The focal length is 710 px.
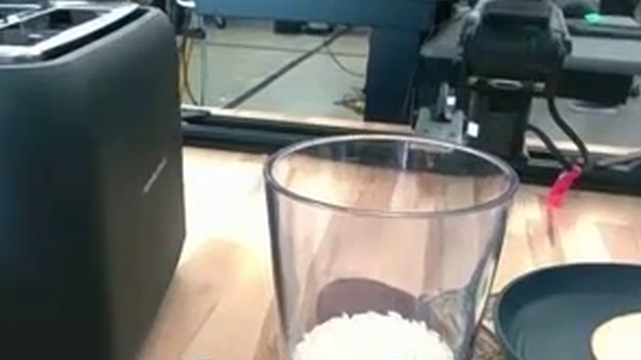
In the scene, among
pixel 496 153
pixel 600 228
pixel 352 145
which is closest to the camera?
pixel 352 145

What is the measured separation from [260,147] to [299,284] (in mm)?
559

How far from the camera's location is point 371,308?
233 mm

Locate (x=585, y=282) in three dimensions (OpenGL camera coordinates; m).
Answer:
(0.166, -0.066, -0.466)

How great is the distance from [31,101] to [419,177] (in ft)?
0.51

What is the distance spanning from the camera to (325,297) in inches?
9.28

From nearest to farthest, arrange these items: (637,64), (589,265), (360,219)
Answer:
(360,219) → (589,265) → (637,64)

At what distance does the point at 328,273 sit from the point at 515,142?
0.54m

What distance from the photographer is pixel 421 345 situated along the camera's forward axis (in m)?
0.24

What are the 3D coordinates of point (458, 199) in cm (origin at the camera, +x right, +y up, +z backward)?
(5.1, -0.8, -27.8)

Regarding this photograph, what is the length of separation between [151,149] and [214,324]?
0.12 m

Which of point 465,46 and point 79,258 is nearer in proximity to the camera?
point 79,258

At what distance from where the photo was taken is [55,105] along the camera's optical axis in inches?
10.77

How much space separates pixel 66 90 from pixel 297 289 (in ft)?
0.41

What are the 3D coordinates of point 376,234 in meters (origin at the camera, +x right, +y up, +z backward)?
(0.016, -0.017, -0.221)

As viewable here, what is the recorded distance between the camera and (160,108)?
16.11 inches

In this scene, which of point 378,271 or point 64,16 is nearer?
point 378,271

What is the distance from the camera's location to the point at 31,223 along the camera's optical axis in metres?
0.28

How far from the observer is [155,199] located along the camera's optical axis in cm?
40.1

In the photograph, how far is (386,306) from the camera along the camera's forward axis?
23.2 cm

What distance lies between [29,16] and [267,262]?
0.24m

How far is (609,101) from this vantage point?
1438 mm

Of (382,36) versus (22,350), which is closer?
(22,350)
